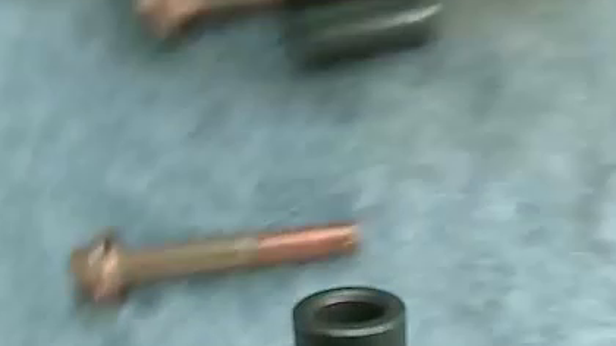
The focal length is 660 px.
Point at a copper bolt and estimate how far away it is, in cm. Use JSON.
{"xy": [106, 269], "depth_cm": 17.3}
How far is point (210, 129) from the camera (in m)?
0.182
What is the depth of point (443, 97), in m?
0.181
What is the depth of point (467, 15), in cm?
18.0
